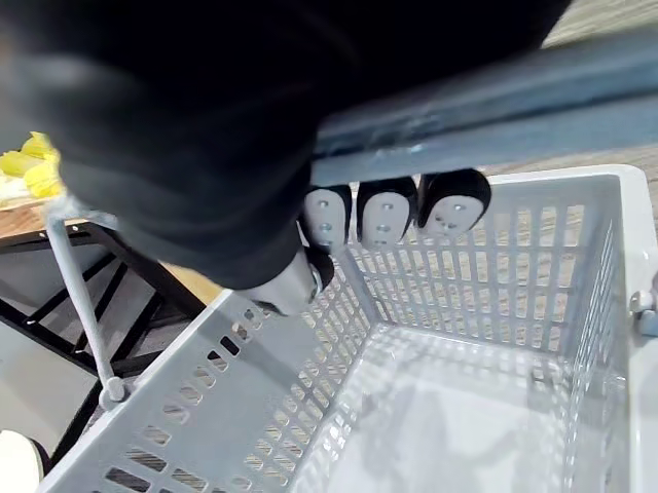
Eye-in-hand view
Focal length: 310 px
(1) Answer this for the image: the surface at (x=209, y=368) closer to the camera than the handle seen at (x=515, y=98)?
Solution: no
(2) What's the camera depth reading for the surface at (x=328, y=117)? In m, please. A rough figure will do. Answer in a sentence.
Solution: The range from the camera to the surface at (x=328, y=117) is 0.06m.
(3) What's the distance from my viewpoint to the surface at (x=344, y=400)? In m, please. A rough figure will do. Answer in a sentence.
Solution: The camera sees the surface at (x=344, y=400) at a depth of 0.36m.
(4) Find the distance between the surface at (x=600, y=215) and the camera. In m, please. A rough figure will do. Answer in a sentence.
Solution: The surface at (x=600, y=215) sits 0.20m from the camera.
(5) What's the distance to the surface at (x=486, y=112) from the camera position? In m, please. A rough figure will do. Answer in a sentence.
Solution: The surface at (x=486, y=112) appears at a camera distance of 0.05m.
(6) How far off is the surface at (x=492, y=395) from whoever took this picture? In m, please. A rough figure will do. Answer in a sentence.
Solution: The depth at the surface at (x=492, y=395) is 0.31m.
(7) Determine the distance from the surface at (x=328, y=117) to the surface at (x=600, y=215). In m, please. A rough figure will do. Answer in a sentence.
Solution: The distance from the surface at (x=328, y=117) to the surface at (x=600, y=215) is 0.22m.
